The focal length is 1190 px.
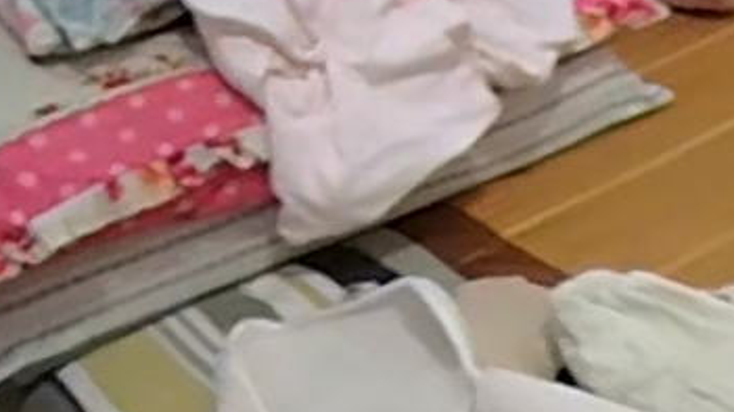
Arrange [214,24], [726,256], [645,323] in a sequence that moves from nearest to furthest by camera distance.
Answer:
[645,323] < [214,24] < [726,256]

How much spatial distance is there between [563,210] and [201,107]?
327mm

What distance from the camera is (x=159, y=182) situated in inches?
33.87

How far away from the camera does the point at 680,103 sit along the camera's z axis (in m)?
1.160

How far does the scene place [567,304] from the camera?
779mm

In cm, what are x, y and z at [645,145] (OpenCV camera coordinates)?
(26.0, -5.6, 109.4)

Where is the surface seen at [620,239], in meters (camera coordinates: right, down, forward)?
(0.211, 0.028, 0.980)

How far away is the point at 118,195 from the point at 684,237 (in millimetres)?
459

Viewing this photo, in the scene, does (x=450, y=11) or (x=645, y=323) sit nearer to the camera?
(x=645, y=323)

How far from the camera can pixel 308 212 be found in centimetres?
90.2

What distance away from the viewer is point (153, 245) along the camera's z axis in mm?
915

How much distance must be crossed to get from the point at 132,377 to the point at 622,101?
0.520 meters

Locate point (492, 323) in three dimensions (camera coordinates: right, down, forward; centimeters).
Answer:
(8.9, 8.3, 84.6)

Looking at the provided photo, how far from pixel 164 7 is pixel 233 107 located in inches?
3.61

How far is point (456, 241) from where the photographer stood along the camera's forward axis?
990mm

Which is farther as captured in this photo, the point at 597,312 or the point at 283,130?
the point at 283,130

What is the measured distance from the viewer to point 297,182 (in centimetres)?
88.6

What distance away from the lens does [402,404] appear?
0.732 metres

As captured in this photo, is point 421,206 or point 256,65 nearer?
point 256,65

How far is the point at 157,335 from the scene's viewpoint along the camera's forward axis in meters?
0.945

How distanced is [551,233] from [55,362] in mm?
408

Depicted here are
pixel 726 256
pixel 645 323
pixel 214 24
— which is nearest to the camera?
pixel 645 323

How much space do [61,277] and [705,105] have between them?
0.641 m
